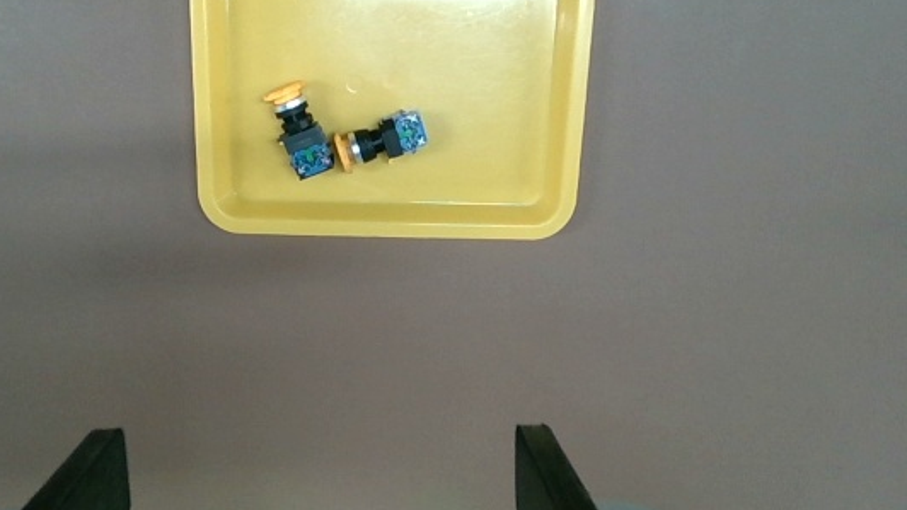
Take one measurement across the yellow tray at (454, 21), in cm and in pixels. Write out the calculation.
Real span ~ 33.0 cm
Edges: (193, 75), (585, 82)
Span in the image = sqrt((585 - 193)**2 + (82 - 75)**2) = 392 px
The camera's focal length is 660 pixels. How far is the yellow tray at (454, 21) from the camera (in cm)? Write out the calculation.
Distance from the camera = focal length * real span / span in the image = 660 * 33.0 / 392 = 55.6 cm
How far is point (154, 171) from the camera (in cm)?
60.8
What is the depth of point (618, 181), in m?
0.595
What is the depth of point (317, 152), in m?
0.569
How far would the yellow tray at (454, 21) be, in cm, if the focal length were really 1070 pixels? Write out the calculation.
Distance from the camera = focal length * real span / span in the image = 1070 * 33.0 / 392 = 90.1 cm
